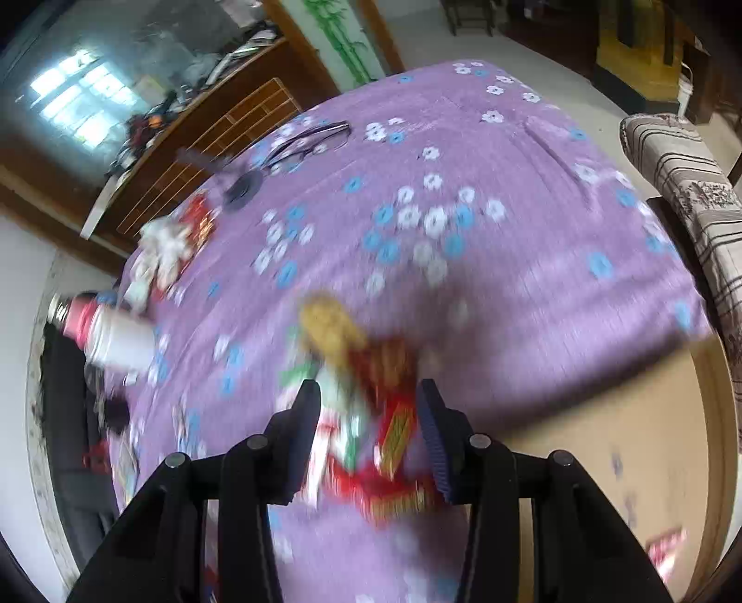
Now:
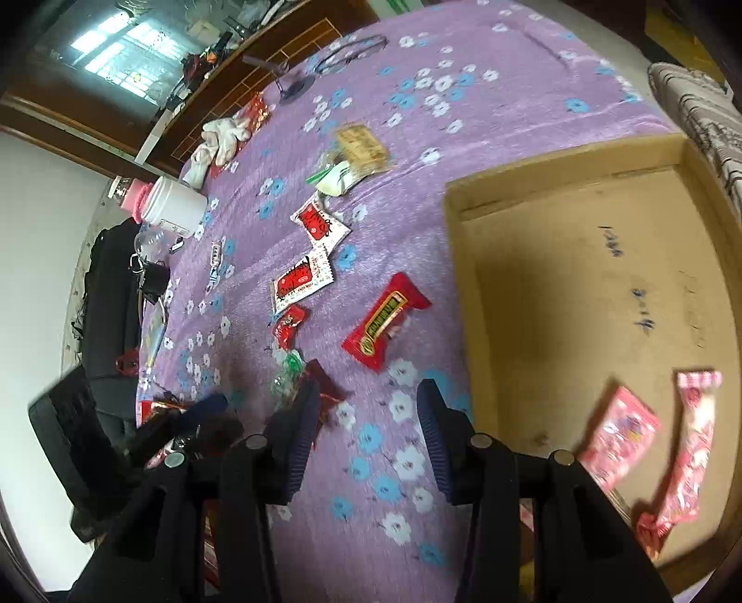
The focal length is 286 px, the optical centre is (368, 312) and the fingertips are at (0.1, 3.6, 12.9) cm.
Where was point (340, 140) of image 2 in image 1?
[307, 321]
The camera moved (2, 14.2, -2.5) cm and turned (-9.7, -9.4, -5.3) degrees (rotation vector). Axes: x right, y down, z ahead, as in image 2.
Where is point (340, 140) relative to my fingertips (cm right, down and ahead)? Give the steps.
Same point in image 1: (307, 321)
Lens distortion: too large to triangulate
Depth by eye ≈ 25.1 cm
Right of the camera ≈ -2.9 cm
Down from the camera ≈ -17.4 cm
From the fingertips = (right, down, depth) − fingertips = (-2.9, -17.4, 25.1) − (0.1, 3.6, 12.9) = (-3.0, -21.0, 12.2) cm
If I closed now, would that point be between the fingertips? no
